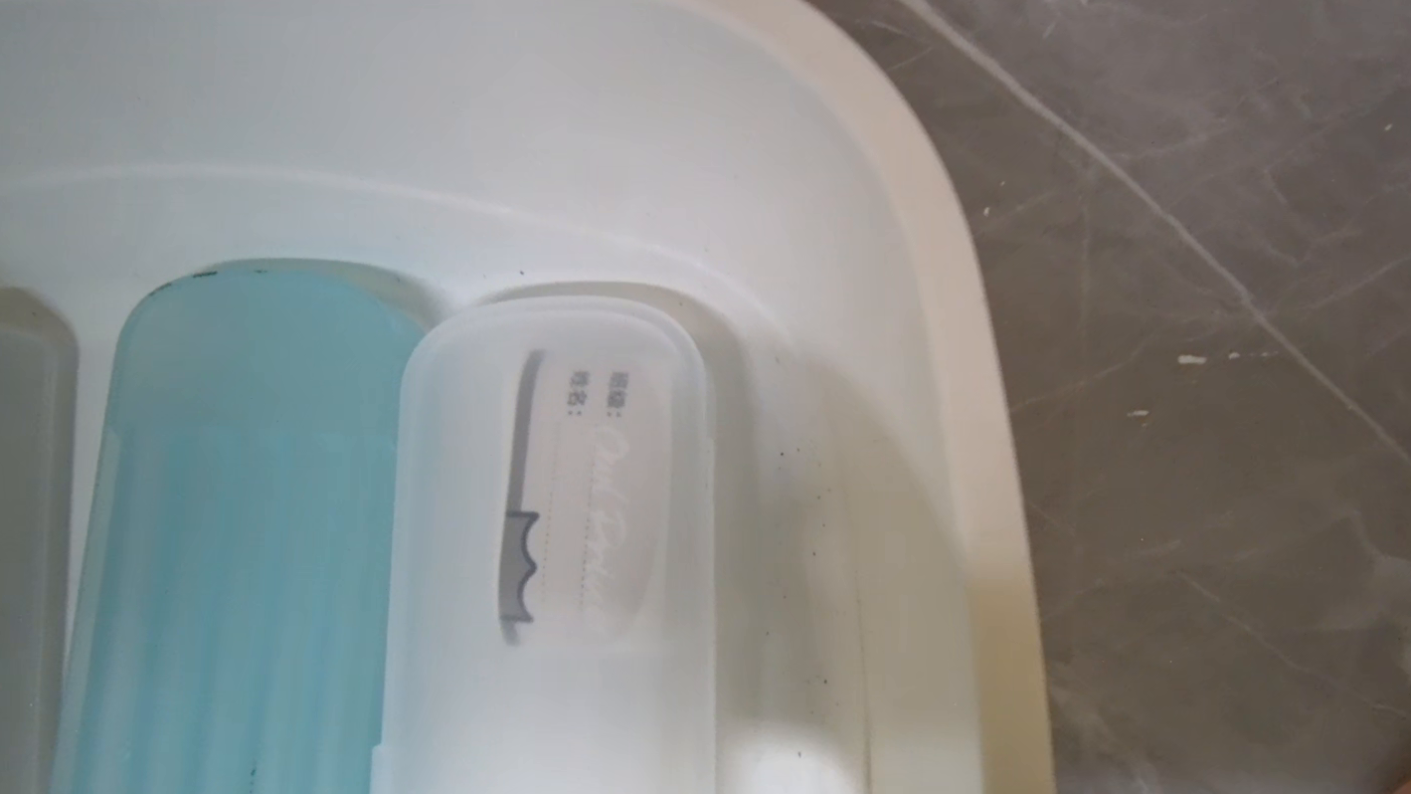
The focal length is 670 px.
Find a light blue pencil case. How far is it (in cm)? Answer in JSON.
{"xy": [236, 568], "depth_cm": 15.9}
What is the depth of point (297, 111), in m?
0.13
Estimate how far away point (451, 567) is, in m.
0.16
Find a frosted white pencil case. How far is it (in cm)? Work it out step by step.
Position in the image: (559, 668)
Opposite edges: (385, 696), (716, 696)
Span in pixels = 716 - 385 = 331 px
Physical span: about 7.8 cm
Depth = focal length * physical span / span in pixels = 670 * 7.8 / 331 = 15.8 cm
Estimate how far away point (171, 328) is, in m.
0.17
